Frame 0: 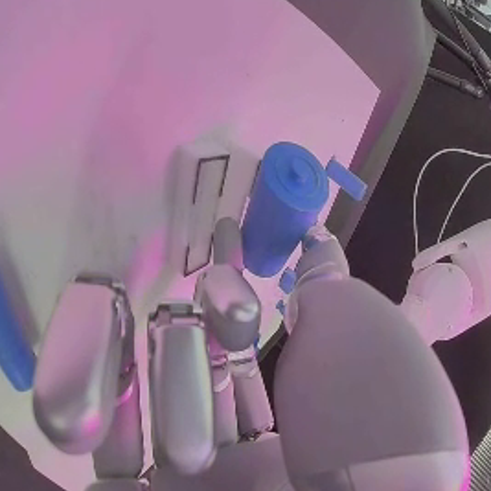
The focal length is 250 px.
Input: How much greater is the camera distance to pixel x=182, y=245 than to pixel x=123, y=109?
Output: Approx. 2 inches.
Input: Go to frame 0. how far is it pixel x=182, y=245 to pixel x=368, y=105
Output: Approx. 11 inches.
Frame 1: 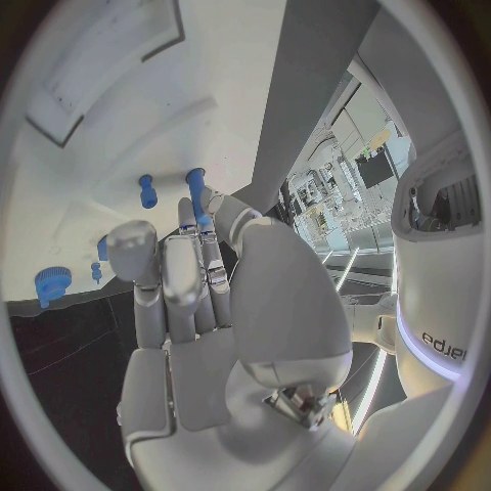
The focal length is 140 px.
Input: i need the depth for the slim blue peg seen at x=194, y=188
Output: Approx. 5 inches.
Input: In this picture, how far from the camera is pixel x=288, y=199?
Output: Approx. 24 inches.
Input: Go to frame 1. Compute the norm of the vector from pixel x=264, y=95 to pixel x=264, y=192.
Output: Approx. 11 inches.
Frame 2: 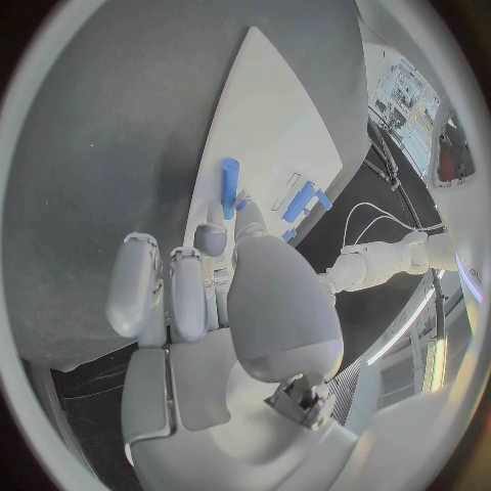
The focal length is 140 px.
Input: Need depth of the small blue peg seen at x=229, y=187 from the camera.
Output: Approx. 4 inches.
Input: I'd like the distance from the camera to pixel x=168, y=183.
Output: Approx. 4 inches.
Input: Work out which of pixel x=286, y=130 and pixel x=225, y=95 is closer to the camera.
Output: Pixel x=225, y=95.
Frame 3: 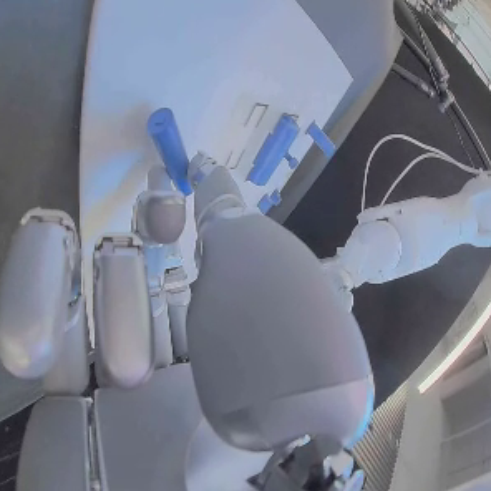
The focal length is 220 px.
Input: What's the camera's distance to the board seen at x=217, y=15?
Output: Approx. 4 inches.
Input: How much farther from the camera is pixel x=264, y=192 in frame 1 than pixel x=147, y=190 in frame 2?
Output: 11 inches.
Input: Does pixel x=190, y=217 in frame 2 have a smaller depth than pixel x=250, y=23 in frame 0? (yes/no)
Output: No.
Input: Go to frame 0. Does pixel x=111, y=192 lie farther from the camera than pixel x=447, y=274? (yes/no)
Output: No.
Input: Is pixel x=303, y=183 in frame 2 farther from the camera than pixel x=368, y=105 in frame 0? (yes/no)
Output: No.
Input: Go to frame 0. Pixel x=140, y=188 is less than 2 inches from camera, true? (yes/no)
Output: No.
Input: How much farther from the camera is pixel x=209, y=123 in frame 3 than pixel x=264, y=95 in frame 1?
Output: 2 inches.
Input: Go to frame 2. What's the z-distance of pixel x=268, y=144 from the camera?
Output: Approx. 5 inches.
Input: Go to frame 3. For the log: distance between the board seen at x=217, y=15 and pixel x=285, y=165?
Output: Approx. 10 inches.
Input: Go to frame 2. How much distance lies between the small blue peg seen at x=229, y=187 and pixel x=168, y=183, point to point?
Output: Approx. 2 inches.
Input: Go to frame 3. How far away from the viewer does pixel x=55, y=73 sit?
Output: Approx. 2 inches.
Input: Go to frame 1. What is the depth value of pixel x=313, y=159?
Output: Approx. 88 inches.
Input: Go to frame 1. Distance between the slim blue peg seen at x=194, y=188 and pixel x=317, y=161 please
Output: Approx. 113 inches.
